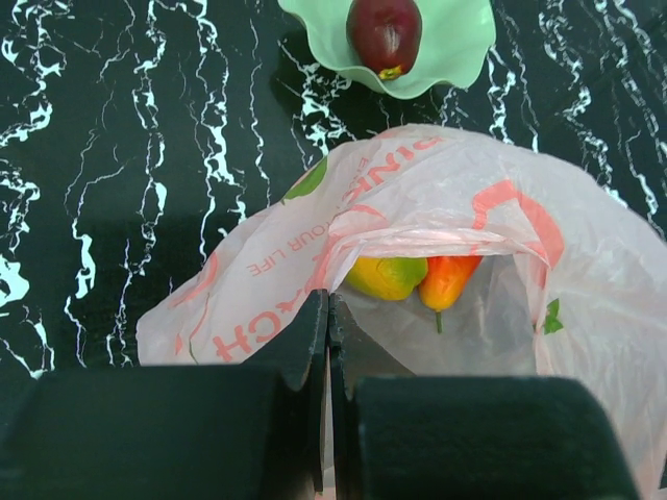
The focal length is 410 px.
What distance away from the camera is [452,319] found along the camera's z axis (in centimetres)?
36.6

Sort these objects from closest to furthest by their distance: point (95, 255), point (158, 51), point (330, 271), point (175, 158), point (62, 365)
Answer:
point (330, 271) < point (62, 365) < point (95, 255) < point (175, 158) < point (158, 51)

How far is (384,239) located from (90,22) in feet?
1.359

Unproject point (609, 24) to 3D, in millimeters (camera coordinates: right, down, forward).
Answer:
(391, -328, 574)

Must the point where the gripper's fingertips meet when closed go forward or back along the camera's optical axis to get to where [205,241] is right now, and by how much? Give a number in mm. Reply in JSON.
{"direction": "forward", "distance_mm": 200}

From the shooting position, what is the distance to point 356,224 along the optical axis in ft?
0.518

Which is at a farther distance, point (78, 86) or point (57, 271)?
point (78, 86)

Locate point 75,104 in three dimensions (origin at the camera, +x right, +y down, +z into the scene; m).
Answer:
(-0.233, -0.134, 0.361)

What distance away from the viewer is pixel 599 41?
0.558 meters

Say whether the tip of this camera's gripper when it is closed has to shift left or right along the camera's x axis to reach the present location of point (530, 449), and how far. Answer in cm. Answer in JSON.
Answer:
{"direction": "right", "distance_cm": 1.7}

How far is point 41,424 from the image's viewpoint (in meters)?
0.032

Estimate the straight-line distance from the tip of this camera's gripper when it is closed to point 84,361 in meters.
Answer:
0.247

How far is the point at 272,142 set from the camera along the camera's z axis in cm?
39.4

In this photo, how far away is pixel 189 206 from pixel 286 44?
21.5 centimetres

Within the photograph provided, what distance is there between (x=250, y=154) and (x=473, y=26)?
0.278 meters

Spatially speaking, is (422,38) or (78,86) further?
(422,38)

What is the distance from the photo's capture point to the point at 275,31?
437 millimetres

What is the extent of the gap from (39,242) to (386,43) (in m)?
0.357

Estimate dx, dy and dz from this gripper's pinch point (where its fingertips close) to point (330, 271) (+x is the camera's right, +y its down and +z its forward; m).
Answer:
(0.000, -0.013, 0.002)

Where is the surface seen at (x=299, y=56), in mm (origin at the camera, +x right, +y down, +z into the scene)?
(-38, -212, 434)

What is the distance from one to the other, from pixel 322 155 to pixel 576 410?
15.23 inches

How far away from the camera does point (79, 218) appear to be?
0.332 metres

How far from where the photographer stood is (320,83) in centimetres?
42.8

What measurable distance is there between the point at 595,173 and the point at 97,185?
20.84 inches

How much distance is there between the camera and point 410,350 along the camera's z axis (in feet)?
1.170

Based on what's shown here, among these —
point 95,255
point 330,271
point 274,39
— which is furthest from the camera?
point 274,39

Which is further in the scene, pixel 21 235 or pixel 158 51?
pixel 158 51
